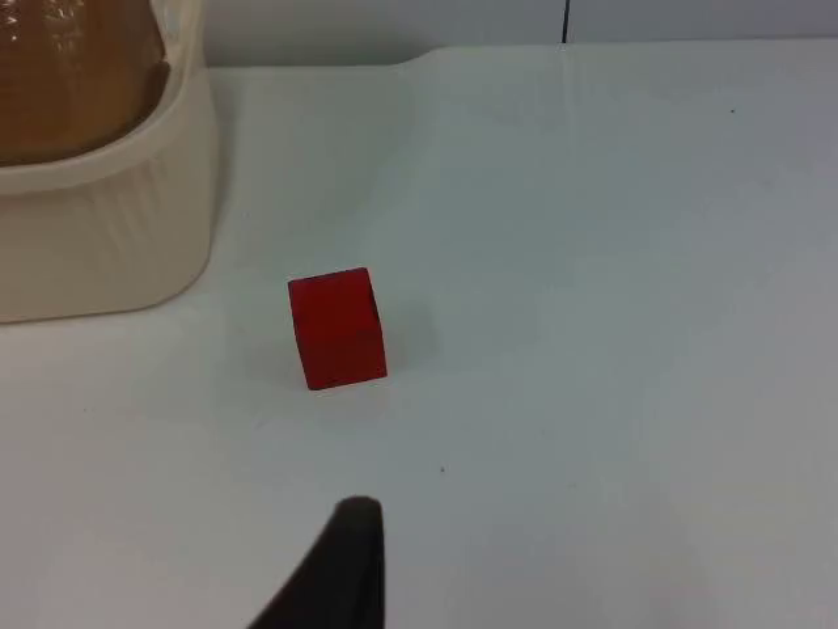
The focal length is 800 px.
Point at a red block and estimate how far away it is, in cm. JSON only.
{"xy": [337, 328], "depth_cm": 44.9}
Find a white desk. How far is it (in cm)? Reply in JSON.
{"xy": [617, 328], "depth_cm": 50.5}
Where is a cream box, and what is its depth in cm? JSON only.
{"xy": [113, 223], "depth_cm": 47.4}
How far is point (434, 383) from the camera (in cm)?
48.1
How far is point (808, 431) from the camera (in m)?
0.449
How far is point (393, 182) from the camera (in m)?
0.612
